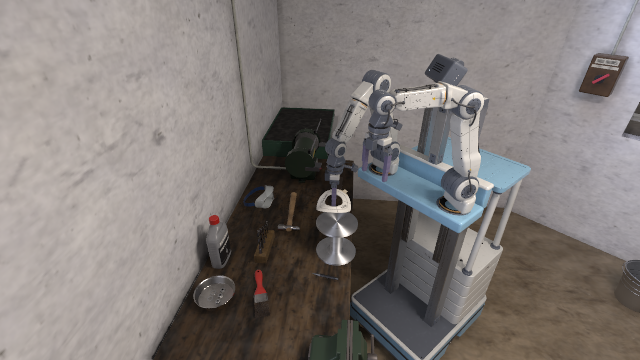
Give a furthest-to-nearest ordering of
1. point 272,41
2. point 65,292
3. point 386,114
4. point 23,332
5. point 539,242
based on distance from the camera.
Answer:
point 539,242 > point 272,41 > point 386,114 > point 65,292 > point 23,332

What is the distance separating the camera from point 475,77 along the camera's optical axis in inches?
103.64

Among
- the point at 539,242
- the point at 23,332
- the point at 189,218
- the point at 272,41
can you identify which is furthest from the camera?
the point at 539,242

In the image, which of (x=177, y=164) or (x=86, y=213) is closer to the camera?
(x=86, y=213)

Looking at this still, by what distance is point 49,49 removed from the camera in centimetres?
65.7

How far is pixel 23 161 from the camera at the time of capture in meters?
0.618

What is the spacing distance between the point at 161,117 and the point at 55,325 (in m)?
0.626

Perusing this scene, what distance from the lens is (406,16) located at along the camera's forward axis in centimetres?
245.7

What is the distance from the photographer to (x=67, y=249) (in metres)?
0.728

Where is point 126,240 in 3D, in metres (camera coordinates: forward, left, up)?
(0.924, 0.544, -0.170)

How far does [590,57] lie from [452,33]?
38.45 inches

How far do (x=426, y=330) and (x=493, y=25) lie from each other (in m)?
2.182

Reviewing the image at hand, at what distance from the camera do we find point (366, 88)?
1.232 meters

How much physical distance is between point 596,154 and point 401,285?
1.872m

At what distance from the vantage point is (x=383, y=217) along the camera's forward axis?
10.150ft

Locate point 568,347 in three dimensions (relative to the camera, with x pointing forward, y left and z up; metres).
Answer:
(2.012, -1.520, -1.025)

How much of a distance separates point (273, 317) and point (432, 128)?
1031 mm

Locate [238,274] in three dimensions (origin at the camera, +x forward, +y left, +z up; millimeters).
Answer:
(1347, 334, -387)

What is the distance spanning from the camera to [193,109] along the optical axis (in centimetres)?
127.2

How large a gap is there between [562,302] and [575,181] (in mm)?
1022

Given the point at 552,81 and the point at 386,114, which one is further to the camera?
the point at 552,81

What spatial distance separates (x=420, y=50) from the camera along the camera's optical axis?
256.9 centimetres
